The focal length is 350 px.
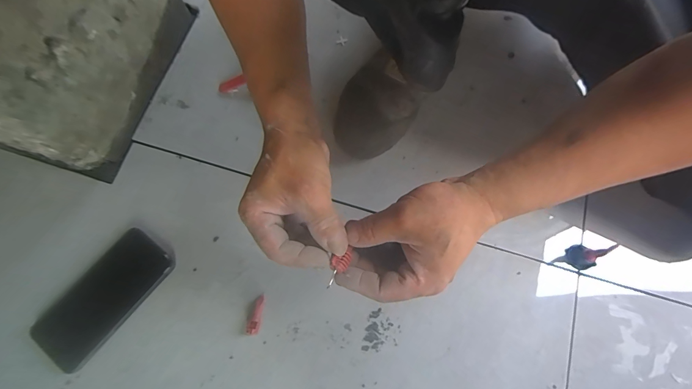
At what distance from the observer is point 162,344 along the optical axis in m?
0.417

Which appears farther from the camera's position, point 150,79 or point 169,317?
point 150,79

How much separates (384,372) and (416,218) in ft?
0.803

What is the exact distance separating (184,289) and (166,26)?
1.198ft

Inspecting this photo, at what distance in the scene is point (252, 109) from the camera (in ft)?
1.623

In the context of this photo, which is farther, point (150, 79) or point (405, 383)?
point (150, 79)

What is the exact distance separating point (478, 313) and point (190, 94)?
0.493m

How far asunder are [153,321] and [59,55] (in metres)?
0.309

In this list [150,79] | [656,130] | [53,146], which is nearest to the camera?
[656,130]

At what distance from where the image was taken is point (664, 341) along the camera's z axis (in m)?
0.410

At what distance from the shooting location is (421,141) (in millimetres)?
485

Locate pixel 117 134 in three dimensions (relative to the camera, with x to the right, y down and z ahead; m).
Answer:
(-0.304, -0.080, 0.461)

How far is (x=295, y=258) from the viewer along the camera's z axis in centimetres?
26.1

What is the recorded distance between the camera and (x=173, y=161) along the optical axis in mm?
475

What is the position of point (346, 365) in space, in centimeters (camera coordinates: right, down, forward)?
(0.1, 19.9, 40.2)

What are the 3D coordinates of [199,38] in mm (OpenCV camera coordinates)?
(-227, -242, 537)

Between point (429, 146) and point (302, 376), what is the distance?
1.100 ft

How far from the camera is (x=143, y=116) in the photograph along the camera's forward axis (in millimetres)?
487

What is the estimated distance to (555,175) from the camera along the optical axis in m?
0.239

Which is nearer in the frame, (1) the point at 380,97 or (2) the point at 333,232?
(2) the point at 333,232

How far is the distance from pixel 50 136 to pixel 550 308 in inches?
23.78

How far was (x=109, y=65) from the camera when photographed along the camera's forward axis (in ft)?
1.381

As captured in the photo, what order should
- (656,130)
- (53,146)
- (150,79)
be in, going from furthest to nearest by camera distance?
(150,79) > (53,146) > (656,130)
